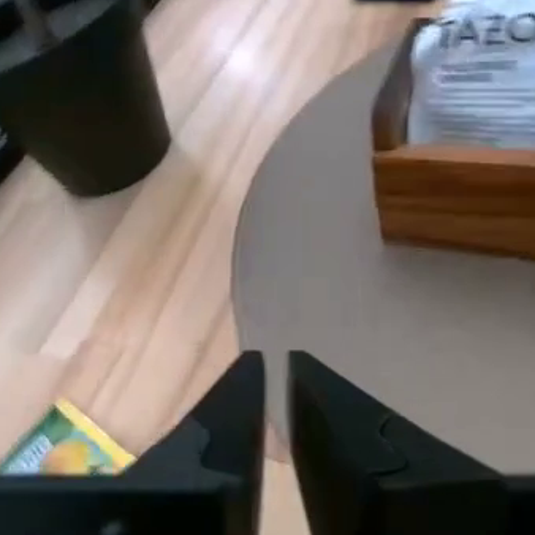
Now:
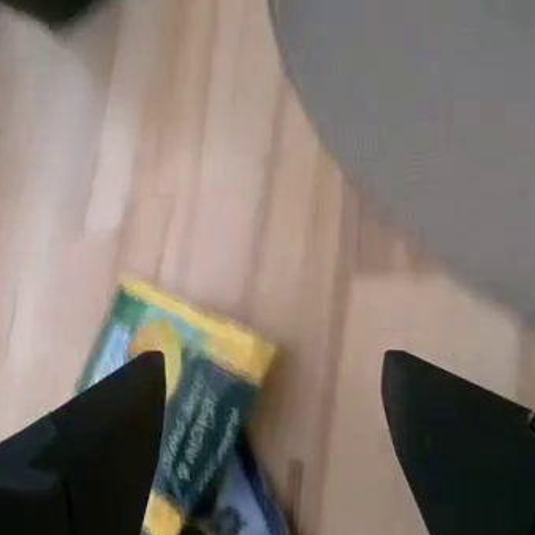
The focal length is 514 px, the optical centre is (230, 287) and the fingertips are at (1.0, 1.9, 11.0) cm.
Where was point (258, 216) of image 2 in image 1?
[180, 387]
